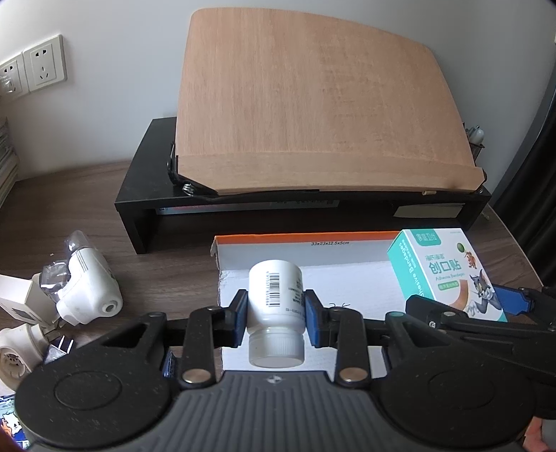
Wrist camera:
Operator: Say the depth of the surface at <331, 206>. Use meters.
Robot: 0.345m
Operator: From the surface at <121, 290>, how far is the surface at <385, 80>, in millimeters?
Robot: 395mm
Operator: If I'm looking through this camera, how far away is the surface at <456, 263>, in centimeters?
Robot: 15.9cm
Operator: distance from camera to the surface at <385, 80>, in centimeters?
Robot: 28.7cm
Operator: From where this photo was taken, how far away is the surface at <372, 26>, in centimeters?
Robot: 30.6cm
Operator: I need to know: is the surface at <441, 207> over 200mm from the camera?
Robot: Yes
